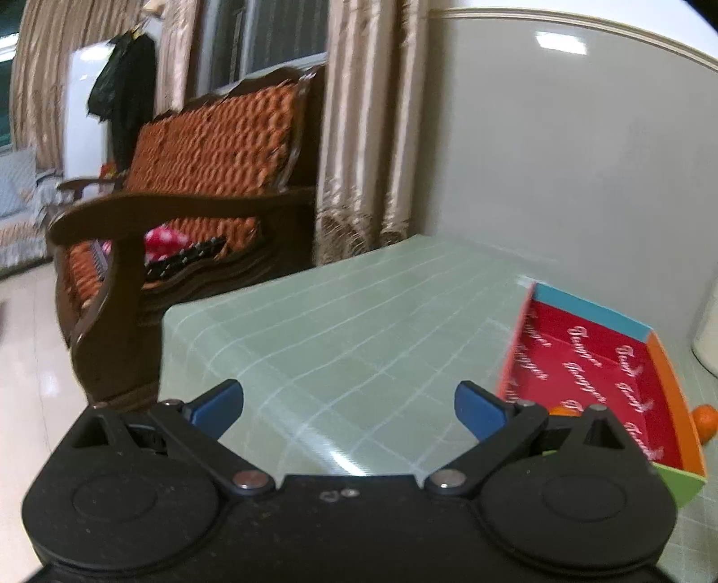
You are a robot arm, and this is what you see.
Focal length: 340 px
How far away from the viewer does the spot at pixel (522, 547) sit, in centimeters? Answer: Its depth is about 3.8 centimeters.
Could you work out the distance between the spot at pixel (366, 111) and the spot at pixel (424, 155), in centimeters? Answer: It's about 17.4 centimeters.
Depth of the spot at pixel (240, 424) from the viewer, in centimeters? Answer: Maybe 23.6 centimeters.
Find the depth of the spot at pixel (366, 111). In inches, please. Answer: It's roughly 22.7 inches from the lens.
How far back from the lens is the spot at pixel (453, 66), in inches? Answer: I'd say 22.2 inches.
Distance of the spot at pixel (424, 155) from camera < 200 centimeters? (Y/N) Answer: Y
